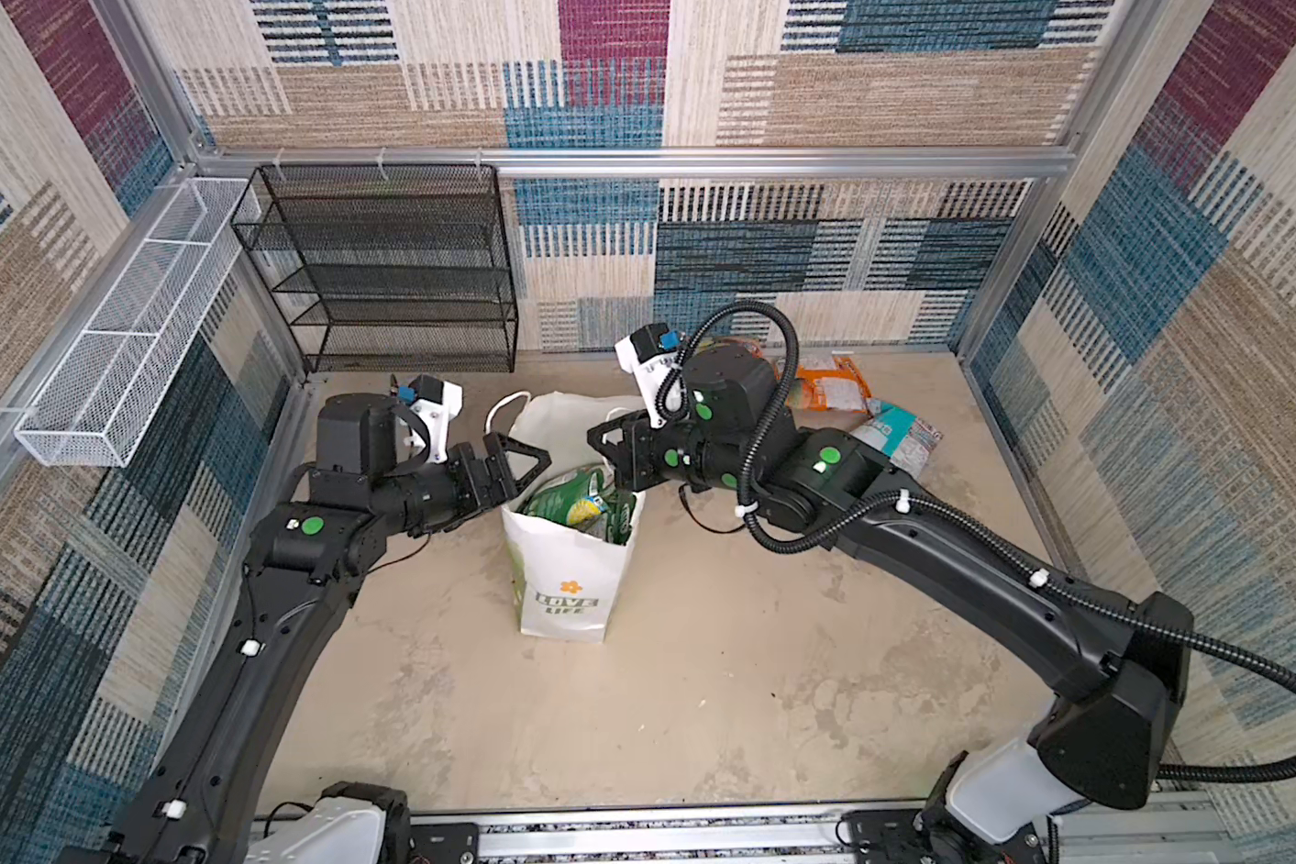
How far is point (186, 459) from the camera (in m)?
0.936
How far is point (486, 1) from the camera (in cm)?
82.0
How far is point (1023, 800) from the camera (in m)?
0.567
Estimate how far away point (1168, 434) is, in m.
0.833
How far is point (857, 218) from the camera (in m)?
1.096
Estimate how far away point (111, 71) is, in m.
0.816
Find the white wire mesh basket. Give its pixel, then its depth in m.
(97, 407), 0.711 m
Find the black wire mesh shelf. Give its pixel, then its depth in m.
(382, 267), 1.129 m
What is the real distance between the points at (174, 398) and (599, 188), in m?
0.654
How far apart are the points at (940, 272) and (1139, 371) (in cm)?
36.5
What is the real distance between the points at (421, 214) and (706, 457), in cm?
68.0
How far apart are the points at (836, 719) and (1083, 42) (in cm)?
90.7
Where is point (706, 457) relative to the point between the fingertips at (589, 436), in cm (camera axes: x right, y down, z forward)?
10.3, 1.6, -12.6
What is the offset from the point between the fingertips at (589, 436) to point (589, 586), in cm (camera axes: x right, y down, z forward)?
-0.2, 17.0, 6.0
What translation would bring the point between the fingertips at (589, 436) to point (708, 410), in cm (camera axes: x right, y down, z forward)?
9.8, -2.3, -17.2
